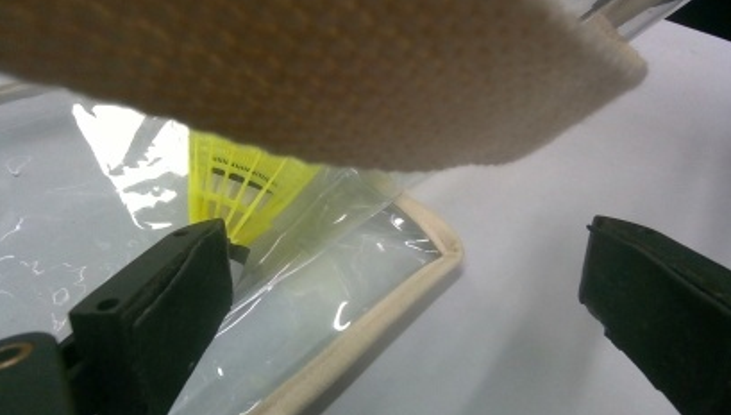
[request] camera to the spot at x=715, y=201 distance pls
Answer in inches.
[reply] 9.3 in.
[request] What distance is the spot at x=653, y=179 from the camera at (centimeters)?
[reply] 24.2 cm.
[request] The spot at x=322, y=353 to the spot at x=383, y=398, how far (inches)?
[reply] 1.0 in.
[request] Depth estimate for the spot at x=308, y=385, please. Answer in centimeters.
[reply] 12.1 cm.
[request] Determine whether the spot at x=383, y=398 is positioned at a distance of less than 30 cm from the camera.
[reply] Yep.
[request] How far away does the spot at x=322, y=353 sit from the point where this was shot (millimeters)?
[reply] 130 mm.
